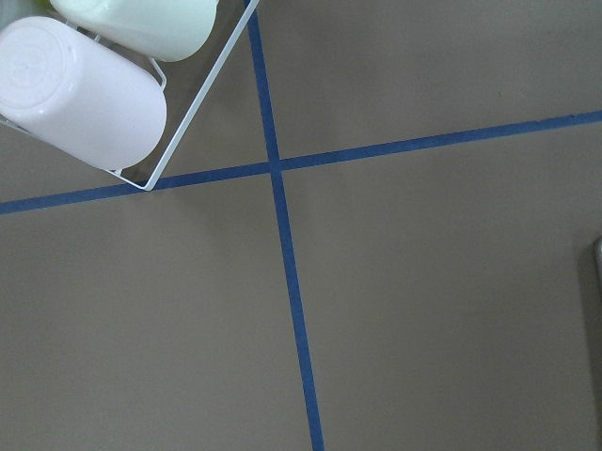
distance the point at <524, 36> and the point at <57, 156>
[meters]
0.424m

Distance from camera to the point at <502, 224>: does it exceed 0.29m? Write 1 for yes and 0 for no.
1

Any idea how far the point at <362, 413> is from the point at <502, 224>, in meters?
0.204m

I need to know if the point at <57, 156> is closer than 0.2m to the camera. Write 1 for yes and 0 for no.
0

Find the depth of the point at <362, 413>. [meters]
0.374m

